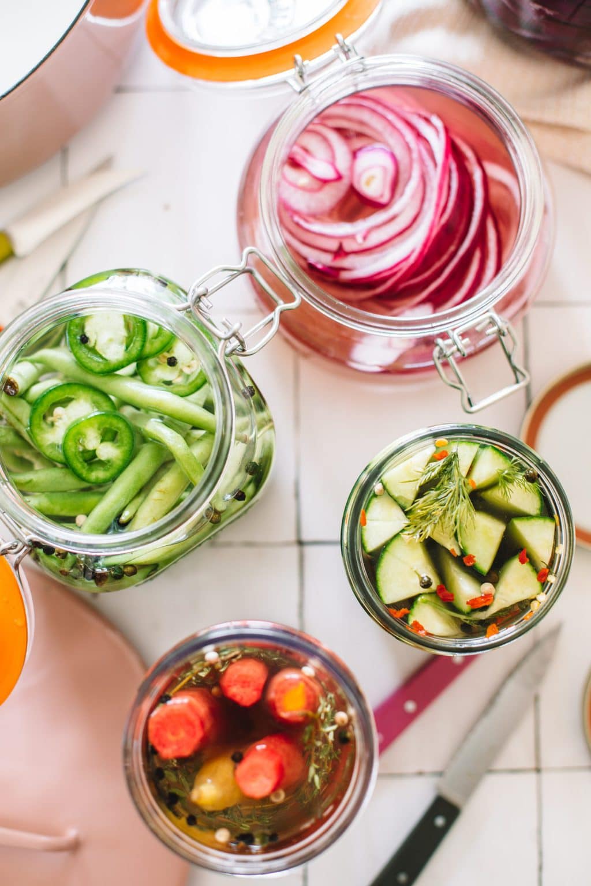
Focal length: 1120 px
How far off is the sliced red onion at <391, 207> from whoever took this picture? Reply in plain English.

I'd say 0.423 metres.

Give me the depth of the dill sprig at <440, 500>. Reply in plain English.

0.393 metres from the camera.

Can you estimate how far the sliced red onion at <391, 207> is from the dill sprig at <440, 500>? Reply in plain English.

About 0.115 metres apart.

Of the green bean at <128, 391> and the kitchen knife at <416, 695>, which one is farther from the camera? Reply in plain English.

The kitchen knife is the more distant one.

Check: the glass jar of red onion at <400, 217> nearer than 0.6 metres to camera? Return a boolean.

true

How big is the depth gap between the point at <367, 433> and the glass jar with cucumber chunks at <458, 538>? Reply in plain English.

by 0.076 metres

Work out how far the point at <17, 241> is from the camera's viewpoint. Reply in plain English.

It's about 0.469 metres away.

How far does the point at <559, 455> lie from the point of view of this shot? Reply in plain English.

0.466 metres from the camera.

